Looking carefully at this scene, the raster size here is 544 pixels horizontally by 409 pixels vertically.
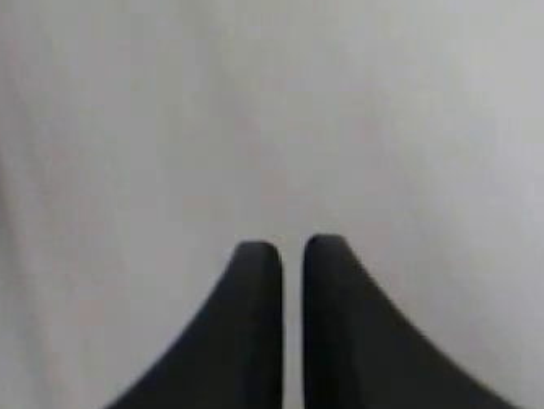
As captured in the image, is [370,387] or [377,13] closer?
[370,387]

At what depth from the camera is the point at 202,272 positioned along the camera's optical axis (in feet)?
0.770

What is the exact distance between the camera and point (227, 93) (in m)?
0.237

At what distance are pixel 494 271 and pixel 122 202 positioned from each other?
0.109 m

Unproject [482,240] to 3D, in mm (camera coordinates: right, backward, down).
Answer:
(55, -212, 9)

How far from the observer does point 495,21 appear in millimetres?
215

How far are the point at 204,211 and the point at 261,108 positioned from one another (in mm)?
34

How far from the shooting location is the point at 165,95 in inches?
9.57

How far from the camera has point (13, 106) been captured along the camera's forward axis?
0.259 meters

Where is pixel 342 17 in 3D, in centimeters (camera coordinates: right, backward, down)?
(2.1, -22.8, -5.4)

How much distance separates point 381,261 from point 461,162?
34mm

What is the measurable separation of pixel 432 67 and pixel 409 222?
1.69 inches

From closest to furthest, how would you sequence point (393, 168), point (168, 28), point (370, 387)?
point (370, 387) → point (393, 168) → point (168, 28)

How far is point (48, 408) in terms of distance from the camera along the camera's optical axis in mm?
245

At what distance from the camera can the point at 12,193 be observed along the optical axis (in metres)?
0.256

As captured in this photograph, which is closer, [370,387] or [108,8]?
[370,387]

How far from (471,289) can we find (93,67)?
0.433ft

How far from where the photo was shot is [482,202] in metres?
0.213

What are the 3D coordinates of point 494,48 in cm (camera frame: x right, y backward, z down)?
(6.0, -21.5, -4.2)

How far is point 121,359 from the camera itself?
9.45 inches

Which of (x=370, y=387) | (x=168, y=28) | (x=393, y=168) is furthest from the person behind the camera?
(x=168, y=28)

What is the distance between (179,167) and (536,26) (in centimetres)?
10.8

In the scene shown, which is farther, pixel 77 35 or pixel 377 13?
pixel 77 35
